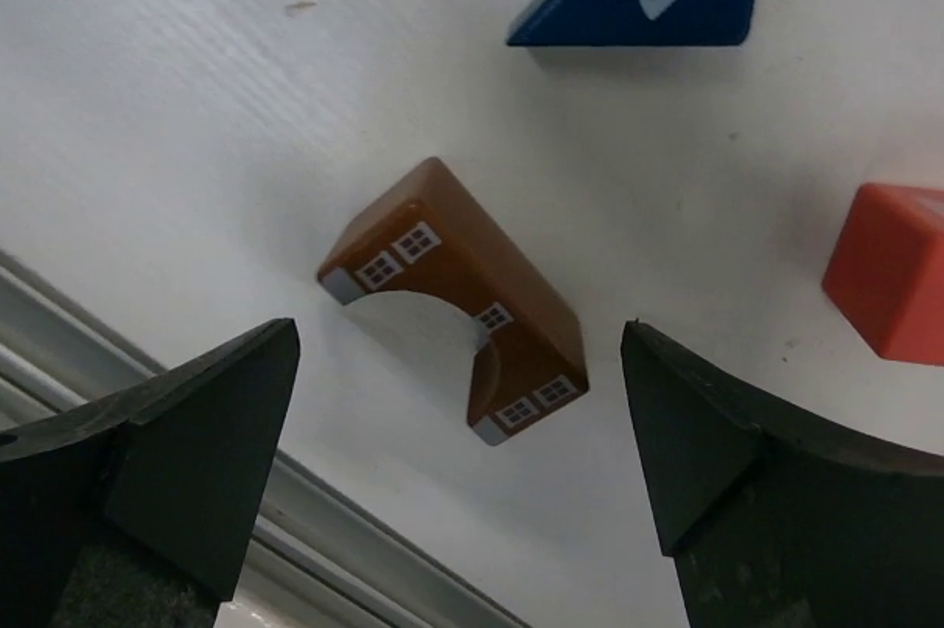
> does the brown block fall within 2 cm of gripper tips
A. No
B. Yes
A
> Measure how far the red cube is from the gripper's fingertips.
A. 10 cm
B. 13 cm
A
